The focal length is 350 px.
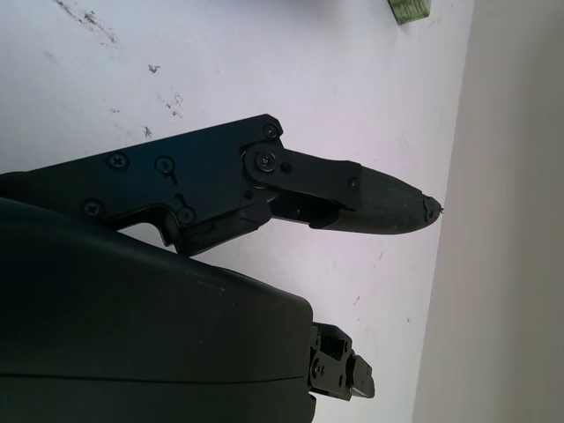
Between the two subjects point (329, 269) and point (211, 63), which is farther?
point (329, 269)

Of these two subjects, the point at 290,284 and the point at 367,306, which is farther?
the point at 367,306

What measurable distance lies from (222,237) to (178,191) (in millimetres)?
14

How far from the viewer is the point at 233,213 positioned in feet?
0.258

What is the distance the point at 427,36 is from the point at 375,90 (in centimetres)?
18.6

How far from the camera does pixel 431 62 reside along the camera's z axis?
1.483 feet

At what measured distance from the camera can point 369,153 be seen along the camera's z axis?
0.315 m

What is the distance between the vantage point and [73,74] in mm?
114

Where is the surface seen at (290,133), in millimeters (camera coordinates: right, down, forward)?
(1, -49, 216)

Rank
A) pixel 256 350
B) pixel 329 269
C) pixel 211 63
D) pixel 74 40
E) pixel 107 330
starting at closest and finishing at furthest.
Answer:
pixel 107 330 < pixel 256 350 < pixel 74 40 < pixel 211 63 < pixel 329 269

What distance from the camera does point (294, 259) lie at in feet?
0.731

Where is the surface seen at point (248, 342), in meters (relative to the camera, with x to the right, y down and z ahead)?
(-0.009, 0.028, 0.075)

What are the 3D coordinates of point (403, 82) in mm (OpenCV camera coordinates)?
(124, -142, 376)

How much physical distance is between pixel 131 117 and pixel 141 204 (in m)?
0.077

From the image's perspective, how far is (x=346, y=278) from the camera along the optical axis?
0.283 metres

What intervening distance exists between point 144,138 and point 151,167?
0.239 feet

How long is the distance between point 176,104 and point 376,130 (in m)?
0.223

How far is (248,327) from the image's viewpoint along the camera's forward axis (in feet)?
0.245

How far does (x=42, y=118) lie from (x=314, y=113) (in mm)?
167

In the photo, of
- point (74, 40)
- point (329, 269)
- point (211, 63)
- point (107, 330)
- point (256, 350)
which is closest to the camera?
point (107, 330)

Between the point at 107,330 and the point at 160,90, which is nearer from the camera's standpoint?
the point at 107,330

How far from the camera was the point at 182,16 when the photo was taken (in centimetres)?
14.7

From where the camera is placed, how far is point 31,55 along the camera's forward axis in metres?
0.105
